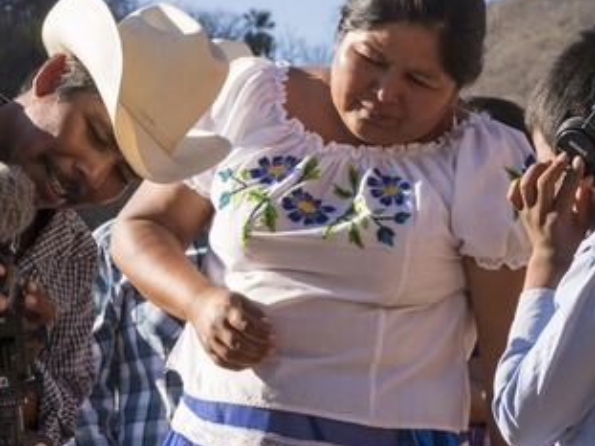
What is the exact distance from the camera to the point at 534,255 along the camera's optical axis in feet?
8.67

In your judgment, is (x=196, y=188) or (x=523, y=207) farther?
(x=196, y=188)

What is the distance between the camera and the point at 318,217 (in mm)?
3122

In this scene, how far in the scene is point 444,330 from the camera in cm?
318

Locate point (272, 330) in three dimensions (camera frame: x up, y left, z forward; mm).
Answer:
(-160, 37, 3033)

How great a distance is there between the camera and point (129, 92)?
275 centimetres

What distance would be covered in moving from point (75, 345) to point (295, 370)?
1.11ft

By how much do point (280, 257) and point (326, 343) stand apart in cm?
15

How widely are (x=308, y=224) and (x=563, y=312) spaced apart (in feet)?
2.21

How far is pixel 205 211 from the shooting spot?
11.1 feet

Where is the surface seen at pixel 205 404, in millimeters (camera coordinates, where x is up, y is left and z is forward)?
(-284, 143, 3170)

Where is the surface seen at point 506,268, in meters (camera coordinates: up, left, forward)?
(-0.07, -0.32, 3.16)

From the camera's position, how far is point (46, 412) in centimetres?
297

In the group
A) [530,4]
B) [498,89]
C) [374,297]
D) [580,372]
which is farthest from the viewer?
[530,4]

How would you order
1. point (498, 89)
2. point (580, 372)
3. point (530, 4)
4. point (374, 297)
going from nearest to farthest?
point (580, 372) → point (374, 297) → point (498, 89) → point (530, 4)

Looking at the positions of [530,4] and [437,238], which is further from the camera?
[530,4]

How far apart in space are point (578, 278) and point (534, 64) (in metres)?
33.9

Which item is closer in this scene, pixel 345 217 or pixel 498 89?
pixel 345 217

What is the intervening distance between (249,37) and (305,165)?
31253mm

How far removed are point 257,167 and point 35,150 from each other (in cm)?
49

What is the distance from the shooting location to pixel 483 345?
10.5ft

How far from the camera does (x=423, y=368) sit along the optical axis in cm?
314

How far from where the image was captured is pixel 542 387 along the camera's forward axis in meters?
2.52
